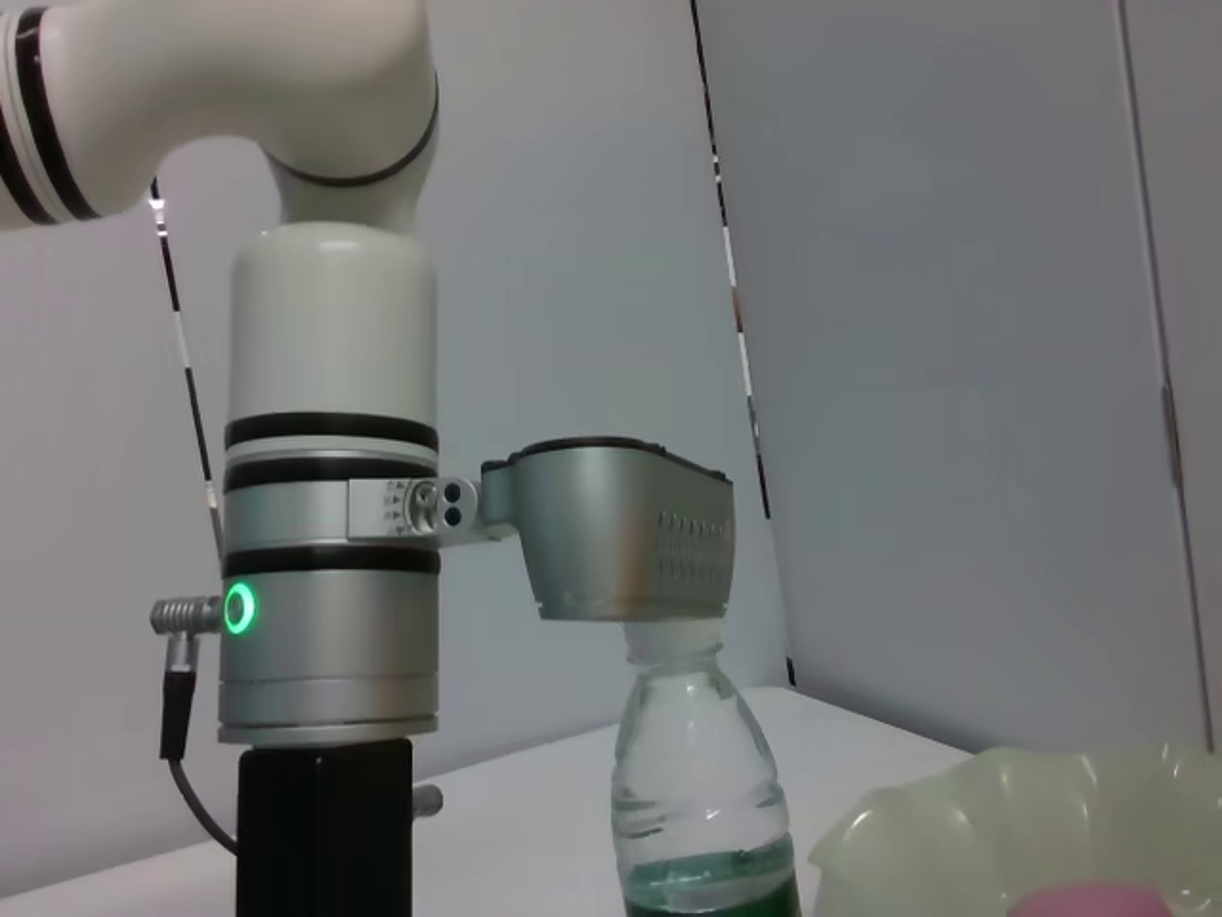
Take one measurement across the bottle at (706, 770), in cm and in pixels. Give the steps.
Physical size ≈ 5.4 cm
Endpoints: (613, 782), (774, 763)
Size in the image = sqrt((774 - 613)^2 + (782 - 763)^2) = 162 px
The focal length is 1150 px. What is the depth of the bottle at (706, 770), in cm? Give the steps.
Depth = focal length * physical size / size in the image = 1150 * 5.4 / 162 = 38.3 cm
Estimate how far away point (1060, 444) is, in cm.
60.6
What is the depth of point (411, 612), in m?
0.31
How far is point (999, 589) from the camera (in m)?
0.67
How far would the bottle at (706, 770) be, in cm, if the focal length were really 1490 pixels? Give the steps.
Depth = focal length * physical size / size in the image = 1490 * 5.4 / 162 = 49.7 cm
